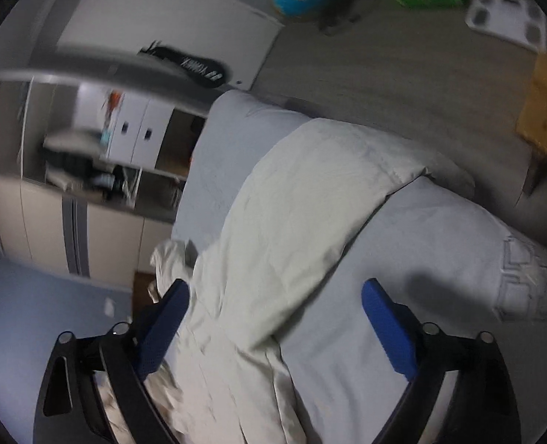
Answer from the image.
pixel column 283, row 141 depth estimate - 263 millimetres
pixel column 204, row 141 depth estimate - 805 millimetres
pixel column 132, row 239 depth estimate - 1619 millimetres
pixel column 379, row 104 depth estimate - 631 millimetres
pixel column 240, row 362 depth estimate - 239 millimetres
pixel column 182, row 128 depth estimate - 1779 millimetres
